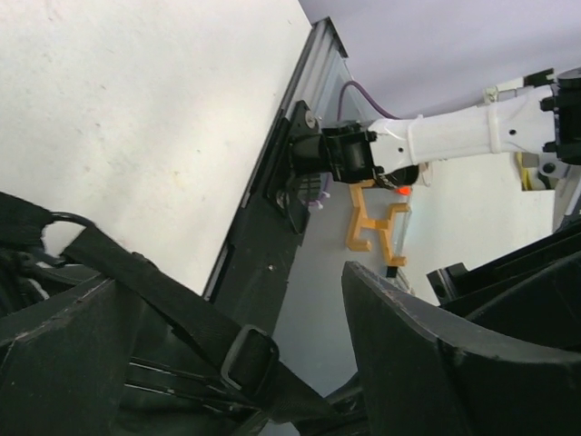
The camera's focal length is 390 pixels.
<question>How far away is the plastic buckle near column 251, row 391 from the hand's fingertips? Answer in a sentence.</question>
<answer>The distance separating the plastic buckle near column 251, row 391 from the fingertips is 44 mm.</answer>
